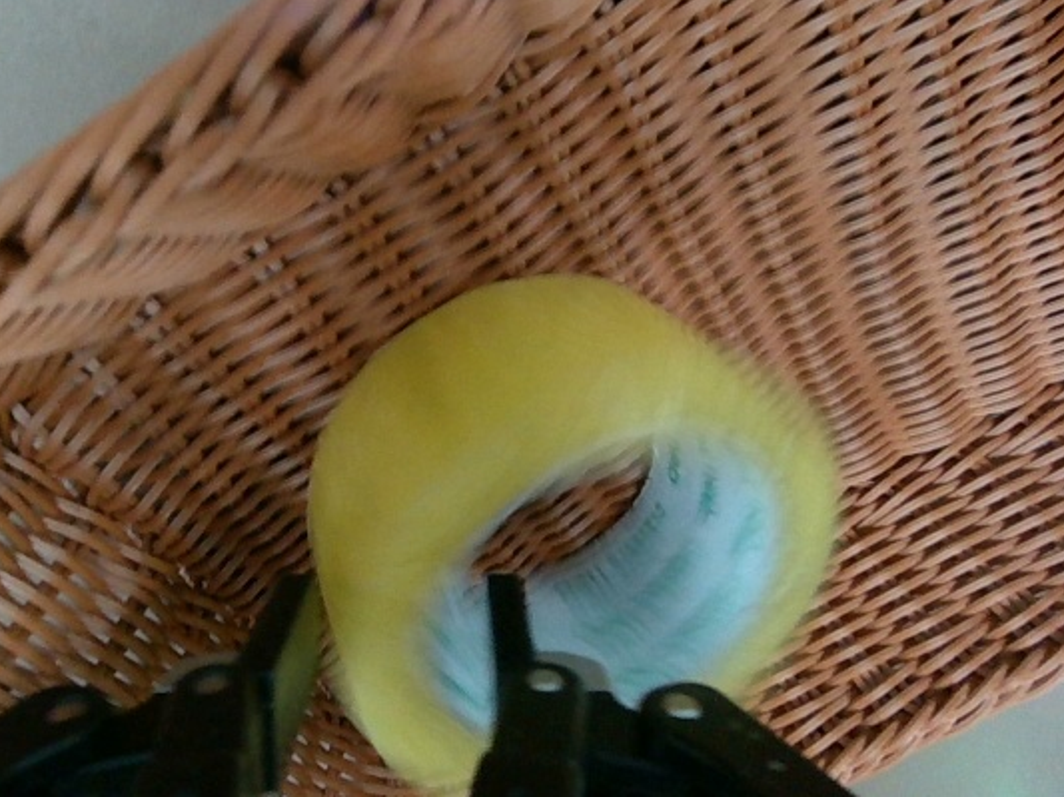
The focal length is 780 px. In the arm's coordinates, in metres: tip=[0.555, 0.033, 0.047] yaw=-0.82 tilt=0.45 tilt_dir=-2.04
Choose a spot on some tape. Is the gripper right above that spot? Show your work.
Tape: pixel (541, 400)
Where the gripper would land: (398, 618)
Error right in the picture ≈ 0.029 m
Error up in the picture ≈ 0.051 m
Picture right, in the arm's axes = (cos(yaw), sin(yaw)) = (cos(-0.82), sin(-0.82)) = (0.682, -0.731)
Picture up, in the arm's axes = (-sin(yaw), cos(yaw)) = (0.731, 0.682)
Move = error right · picture right + error up · picture up = 0.029 · (0.682, -0.731) + 0.051 · (0.731, 0.682) = (0.057, 0.014) m
Goal = tip + move = (0.555, 0.033) + (0.057, 0.014) = (0.612, 0.047) m
Length of the move = √(0.057² + 0.014²) = 0.059 m
Lined up (within 0.02 m)? 0.059 ≥ 0.02, so no
